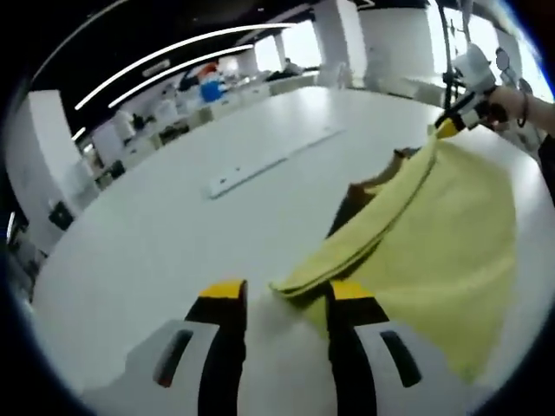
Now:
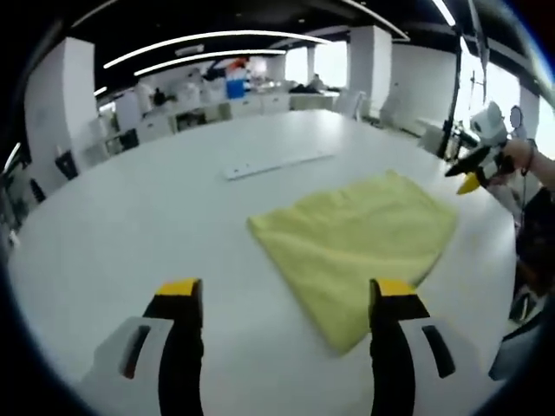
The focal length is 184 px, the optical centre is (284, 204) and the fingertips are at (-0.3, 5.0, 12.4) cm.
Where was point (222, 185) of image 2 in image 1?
[210, 203]
